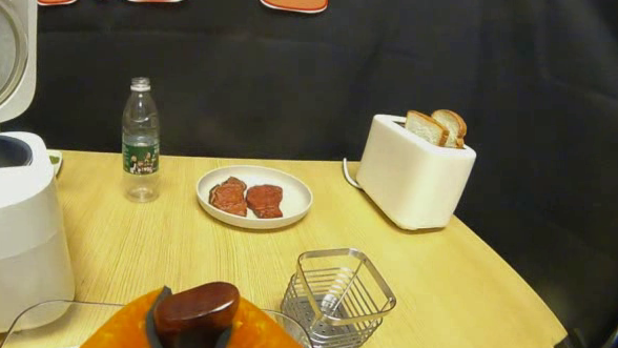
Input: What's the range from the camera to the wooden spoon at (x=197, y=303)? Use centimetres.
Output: Its depth is about 10.9 cm.
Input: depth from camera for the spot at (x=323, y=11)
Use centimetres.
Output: I'd say 67.3 cm.
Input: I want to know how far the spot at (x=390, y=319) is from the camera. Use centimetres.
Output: I'd estimate 35.2 cm.
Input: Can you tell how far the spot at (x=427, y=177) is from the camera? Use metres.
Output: The camera is 0.507 m from the spot at (x=427, y=177).
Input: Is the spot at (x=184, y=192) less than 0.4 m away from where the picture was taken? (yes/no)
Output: No.
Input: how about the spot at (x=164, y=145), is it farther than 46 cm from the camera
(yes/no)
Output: Yes.
